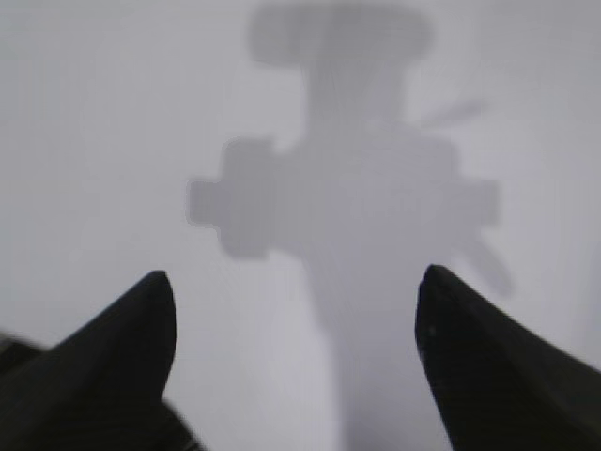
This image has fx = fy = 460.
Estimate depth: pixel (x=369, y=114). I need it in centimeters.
20.0

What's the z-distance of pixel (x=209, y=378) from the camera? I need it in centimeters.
19.7

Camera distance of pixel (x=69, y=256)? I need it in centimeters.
19.7

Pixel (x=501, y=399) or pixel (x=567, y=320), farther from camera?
pixel (x=567, y=320)

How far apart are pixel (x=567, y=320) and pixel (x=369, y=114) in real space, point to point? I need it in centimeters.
12.4

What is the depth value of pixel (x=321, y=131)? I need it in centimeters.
19.9

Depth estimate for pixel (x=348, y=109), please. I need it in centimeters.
20.0

